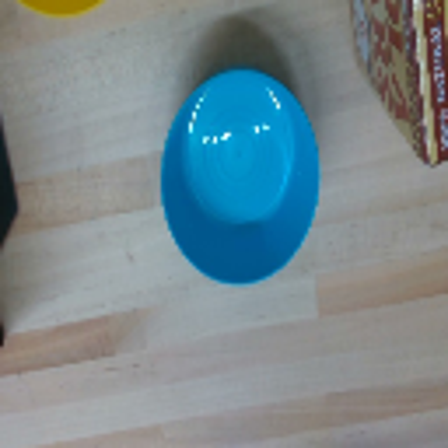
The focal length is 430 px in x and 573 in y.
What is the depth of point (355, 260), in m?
0.394
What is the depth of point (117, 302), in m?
0.409
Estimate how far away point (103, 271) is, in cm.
39.7
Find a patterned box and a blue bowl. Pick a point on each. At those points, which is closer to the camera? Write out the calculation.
Patterned box: pixel (407, 71), depth ≈ 23.0 cm
Blue bowl: pixel (243, 176), depth ≈ 36.3 cm
Compare the depths: 23.0 < 36.3
Answer: patterned box
